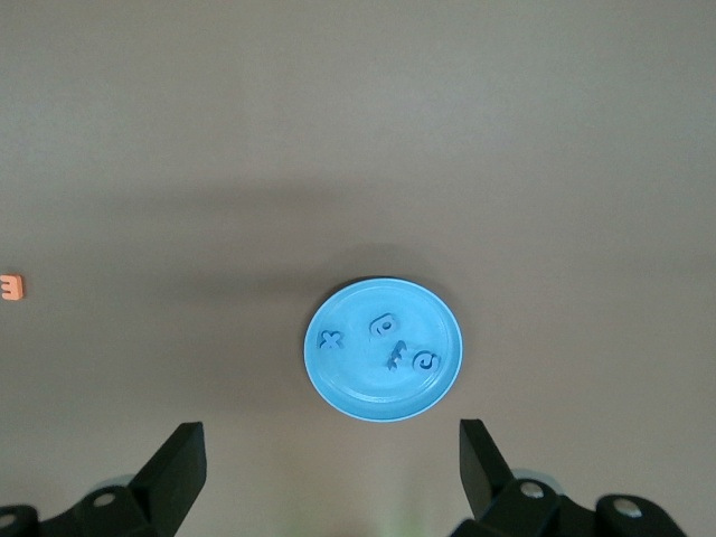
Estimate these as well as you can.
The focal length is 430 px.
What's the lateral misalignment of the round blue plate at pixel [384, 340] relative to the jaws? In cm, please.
About 4.5 cm to the right, I think.

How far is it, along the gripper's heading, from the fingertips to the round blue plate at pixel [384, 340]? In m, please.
0.388 m.

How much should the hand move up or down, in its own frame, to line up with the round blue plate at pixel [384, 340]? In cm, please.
It's 7.6 cm down in the gripper's frame.

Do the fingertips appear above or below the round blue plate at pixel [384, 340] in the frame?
In the frame, the fingertips are below the round blue plate at pixel [384, 340].

